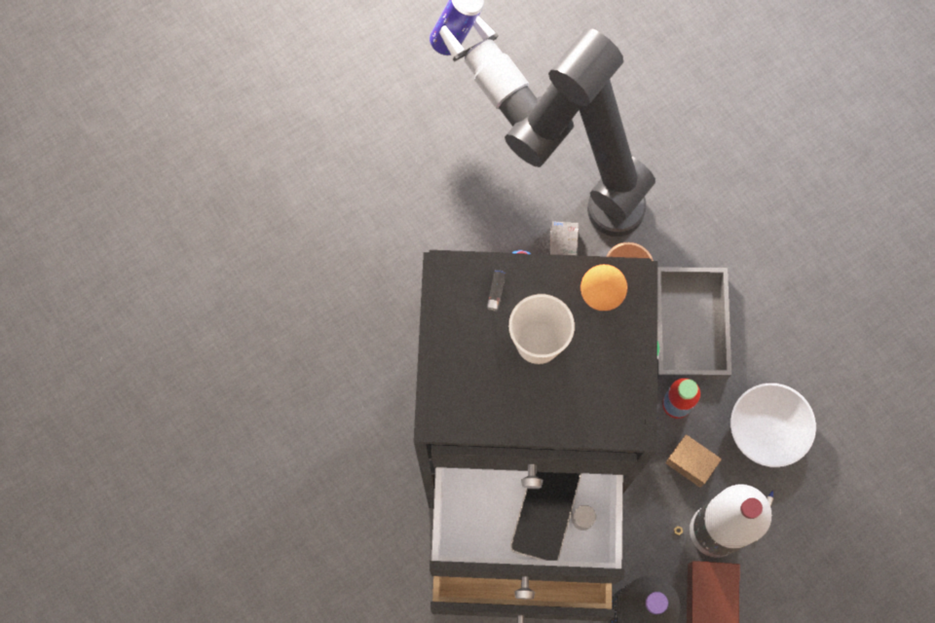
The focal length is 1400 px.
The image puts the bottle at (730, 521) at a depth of 2.07 m.
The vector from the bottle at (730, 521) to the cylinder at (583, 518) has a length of 0.29 m.
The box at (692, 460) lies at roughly 2.31 m from the camera.
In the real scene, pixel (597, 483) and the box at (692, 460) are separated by 0.41 m, point to point.
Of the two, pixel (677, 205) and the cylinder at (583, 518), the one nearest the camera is the cylinder at (583, 518).
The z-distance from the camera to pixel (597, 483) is 1.95 m.
